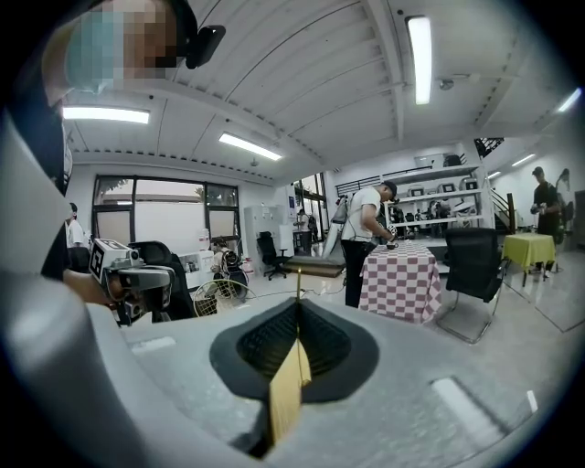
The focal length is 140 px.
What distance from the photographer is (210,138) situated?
211.4 centimetres

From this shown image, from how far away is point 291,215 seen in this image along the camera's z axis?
5432 millimetres

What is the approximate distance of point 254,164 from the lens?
8.762 ft

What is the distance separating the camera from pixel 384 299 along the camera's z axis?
3.671 ft

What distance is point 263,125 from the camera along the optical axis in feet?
6.378

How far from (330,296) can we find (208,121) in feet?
11.430

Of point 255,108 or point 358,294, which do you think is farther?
point 255,108

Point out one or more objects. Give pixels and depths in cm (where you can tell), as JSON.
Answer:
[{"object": "checkered table", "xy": [402, 274], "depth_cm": 100.6}, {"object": "spoon", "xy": [298, 285]}]

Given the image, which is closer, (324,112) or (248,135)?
(324,112)

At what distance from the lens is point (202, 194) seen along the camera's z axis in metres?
3.284

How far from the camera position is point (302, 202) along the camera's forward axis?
18.720 ft

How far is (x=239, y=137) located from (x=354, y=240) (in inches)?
85.77

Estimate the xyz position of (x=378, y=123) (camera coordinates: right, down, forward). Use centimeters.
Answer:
(162.8, -206.6, 203.3)

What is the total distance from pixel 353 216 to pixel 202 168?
11.748 feet

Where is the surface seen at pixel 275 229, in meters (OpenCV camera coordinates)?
(-0.580, -0.021, 4.176)

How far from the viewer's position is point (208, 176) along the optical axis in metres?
3.224

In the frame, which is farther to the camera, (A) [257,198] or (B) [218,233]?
(A) [257,198]

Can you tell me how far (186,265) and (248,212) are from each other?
6.909 ft
